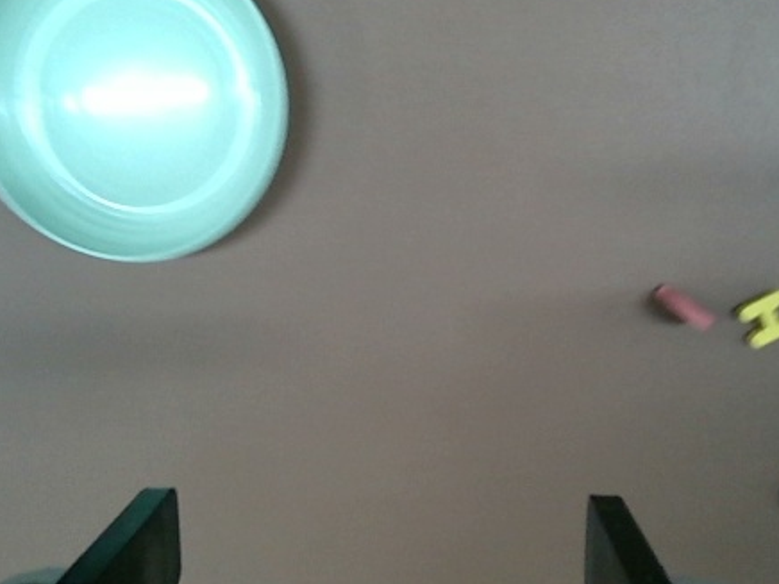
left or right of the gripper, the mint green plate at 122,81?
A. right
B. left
B. left

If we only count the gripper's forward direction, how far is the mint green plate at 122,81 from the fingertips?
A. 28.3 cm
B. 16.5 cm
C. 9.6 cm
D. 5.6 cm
A. 28.3 cm

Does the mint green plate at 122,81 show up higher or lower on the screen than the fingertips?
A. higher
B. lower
A. higher

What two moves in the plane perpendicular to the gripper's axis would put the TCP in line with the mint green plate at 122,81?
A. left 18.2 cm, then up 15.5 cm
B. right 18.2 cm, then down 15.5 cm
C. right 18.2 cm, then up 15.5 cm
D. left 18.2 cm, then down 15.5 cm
A. left 18.2 cm, then up 15.5 cm

